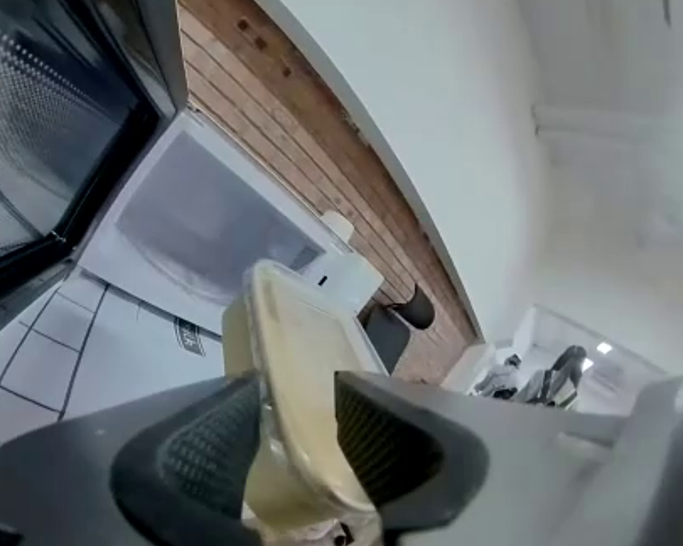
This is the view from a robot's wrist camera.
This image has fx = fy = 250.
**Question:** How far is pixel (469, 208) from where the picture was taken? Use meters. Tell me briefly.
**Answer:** 1.3 m.

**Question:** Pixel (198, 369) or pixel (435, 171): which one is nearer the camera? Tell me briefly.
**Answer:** That would be pixel (198, 369).

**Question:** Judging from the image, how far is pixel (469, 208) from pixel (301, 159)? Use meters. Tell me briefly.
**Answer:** It's about 1.0 m.

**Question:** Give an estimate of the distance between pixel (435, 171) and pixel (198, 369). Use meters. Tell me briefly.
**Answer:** Just about 1.1 m.

